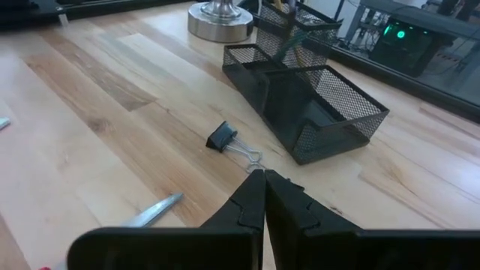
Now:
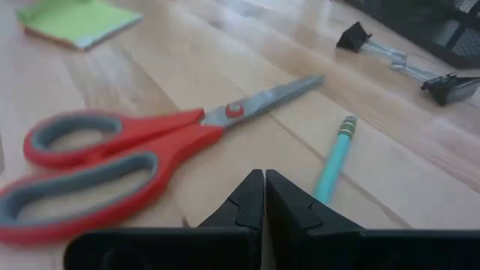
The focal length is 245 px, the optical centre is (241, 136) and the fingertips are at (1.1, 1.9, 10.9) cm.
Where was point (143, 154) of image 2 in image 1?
out of view
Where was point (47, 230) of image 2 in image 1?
out of view
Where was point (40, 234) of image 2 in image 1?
out of view
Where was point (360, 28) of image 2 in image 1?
[226, 127]
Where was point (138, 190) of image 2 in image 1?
out of view
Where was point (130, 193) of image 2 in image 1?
out of view
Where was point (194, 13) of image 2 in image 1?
[76, 111]
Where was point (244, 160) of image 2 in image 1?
out of view
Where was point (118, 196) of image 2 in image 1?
out of view
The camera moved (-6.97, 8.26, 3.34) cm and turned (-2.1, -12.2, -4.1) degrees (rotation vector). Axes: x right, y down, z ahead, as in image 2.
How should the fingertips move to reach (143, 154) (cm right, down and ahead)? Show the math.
Same point in image 1: out of view, so can't triangulate
Estimated depth ≈ 11.5 cm
Right of the camera = (x − centre x) × depth / focal length = (143 − 241) × 11.5 / 245 = -4.6 cm
Down from the camera = (y − centre y) × depth / focal length = (154 − 136) × 11.5 / 245 = 0.8 cm
From the fingertips = (right, down, depth) − fingertips = (-4.6, 0.8, 11.5) − (1.1, 1.9, 10.9) = (-5.7, -1.1, 0.6) cm
Would the fingertips close on that exact spot? no
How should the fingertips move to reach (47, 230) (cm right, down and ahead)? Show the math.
Same point in image 1: out of view, so can't triangulate
Estimated depth ≈ 9.1 cm
Right of the camera = (x − centre x) × depth / focal length = (47 − 241) × 9.1 / 245 = -7.2 cm
Down from the camera = (y − centre y) × depth / focal length = (230 − 136) × 9.1 / 245 = 3.5 cm
From the fingertips = (right, down, depth) − fingertips = (-7.2, 3.5, 9.1) − (1.1, 1.9, 10.9) = (-8.3, 1.6, -1.8) cm
Would the fingertips close on that exact spot? no
